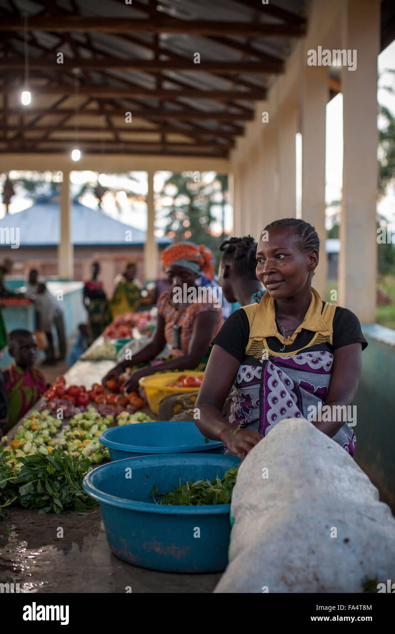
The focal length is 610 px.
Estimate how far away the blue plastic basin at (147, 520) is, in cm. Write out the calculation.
Edge pixels: (85, 476), (224, 569)
Physical span ~ 42.1 cm
Apparent span = sqrt((224 - 85)**2 + (569 - 476)**2) = 167 px
Distance = focal length * physical span / apparent span = 610 * 42.1 / 167 = 153.8 cm
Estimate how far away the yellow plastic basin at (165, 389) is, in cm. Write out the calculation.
Edge pixels: (147, 403), (203, 372)
Physical span ~ 33.9 cm
Apparent span = sqrt((203 - 147)**2 + (403 - 372)**2) = 64 px
Distance = focal length * physical span / apparent span = 610 * 33.9 / 64 = 323.1 cm
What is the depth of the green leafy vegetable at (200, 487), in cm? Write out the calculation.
Edge pixels: (150, 496), (236, 477)
Physical span ~ 24.7 cm
Apparent span = sqrt((236 - 150)**2 + (496 - 477)**2) = 88 px
Distance = focal length * physical span / apparent span = 610 * 24.7 / 88 = 171.2 cm
